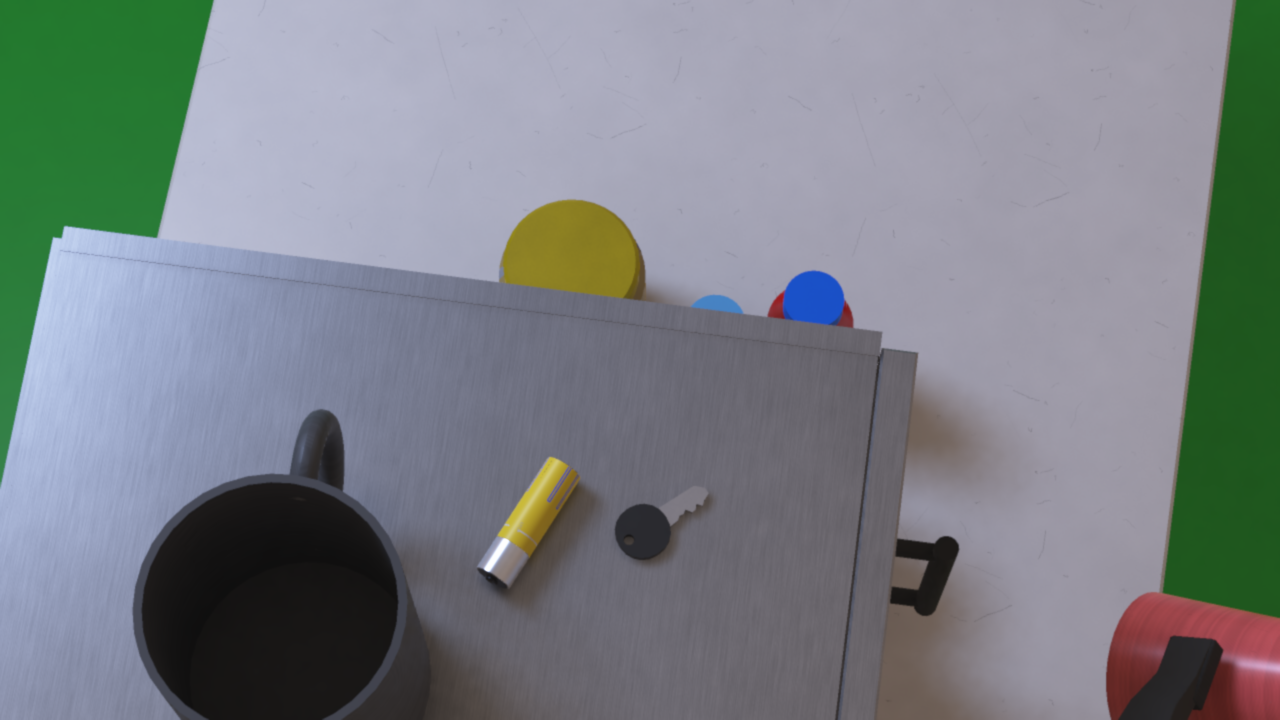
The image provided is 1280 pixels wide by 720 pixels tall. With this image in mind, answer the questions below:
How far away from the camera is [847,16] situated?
65.67 inches

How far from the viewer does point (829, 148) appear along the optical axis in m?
1.644

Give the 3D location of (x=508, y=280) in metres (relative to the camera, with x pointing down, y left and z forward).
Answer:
(-0.040, 0.066, 1.512)

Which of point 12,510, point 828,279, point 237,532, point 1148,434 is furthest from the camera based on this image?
point 1148,434

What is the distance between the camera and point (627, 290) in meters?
1.509

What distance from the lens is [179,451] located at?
1.125m

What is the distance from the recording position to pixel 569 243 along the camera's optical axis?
4.978 ft

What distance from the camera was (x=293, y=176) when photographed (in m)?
1.639

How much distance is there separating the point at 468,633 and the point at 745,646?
10.2 cm

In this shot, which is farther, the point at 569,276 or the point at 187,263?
the point at 569,276

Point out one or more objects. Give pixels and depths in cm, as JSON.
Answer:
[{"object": "key", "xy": [654, 523], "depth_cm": 111.3}, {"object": "mug", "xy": [282, 600], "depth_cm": 110.3}]

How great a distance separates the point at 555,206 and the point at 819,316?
0.490 feet

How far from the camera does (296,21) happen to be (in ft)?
5.472

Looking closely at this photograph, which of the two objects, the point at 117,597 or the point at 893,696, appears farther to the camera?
the point at 893,696

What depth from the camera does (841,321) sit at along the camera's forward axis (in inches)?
59.15

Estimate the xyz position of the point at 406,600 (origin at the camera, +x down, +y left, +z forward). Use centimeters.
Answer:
(8.0, 7.7, 99.1)

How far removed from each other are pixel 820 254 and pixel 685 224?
0.247 ft

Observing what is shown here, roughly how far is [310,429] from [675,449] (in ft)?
0.524
